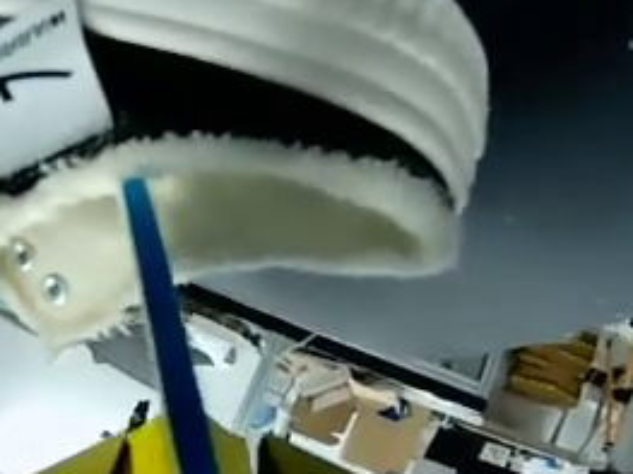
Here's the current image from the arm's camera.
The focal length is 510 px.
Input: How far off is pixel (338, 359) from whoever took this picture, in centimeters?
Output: 138.9
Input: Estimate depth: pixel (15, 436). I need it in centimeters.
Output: 312.2
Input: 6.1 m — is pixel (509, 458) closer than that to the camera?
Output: Yes.
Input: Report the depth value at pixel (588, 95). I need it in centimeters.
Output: 10.7
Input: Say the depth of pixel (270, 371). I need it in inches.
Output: 53.9
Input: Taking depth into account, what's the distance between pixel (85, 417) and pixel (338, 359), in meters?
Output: 2.614
